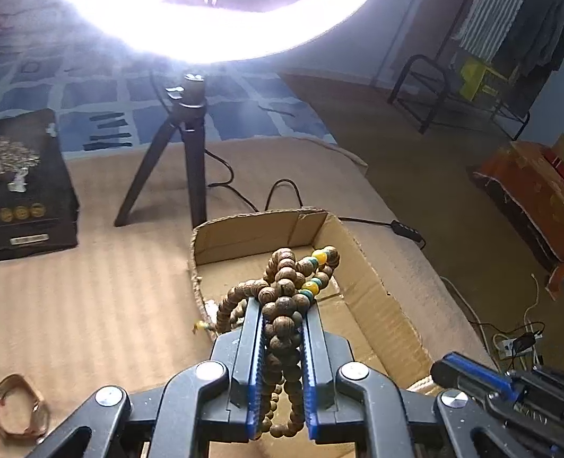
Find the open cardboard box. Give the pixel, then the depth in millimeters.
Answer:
(384, 308), 324 millimeters

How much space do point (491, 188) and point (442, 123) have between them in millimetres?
698

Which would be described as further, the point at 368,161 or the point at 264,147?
the point at 368,161

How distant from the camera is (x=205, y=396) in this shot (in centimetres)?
6.9

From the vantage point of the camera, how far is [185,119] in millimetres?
275

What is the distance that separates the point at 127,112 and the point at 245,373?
59.0 cm

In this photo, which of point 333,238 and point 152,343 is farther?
point 333,238

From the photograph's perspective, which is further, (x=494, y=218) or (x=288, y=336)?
(x=494, y=218)

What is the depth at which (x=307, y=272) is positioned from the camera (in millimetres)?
120

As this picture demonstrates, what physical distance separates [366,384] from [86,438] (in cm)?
6.8

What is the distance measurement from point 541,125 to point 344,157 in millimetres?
2781

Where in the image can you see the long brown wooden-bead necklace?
(285, 308)

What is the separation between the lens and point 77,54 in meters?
0.65

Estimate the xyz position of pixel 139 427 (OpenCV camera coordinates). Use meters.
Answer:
(-0.033, 0.047, 0.061)

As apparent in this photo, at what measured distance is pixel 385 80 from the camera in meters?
2.01

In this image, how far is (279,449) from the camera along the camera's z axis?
239mm

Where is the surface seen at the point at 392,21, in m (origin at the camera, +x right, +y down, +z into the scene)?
(0.685, -1.279, 1.644)

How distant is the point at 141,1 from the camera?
17.4 cm

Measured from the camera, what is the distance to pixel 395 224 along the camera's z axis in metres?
0.50
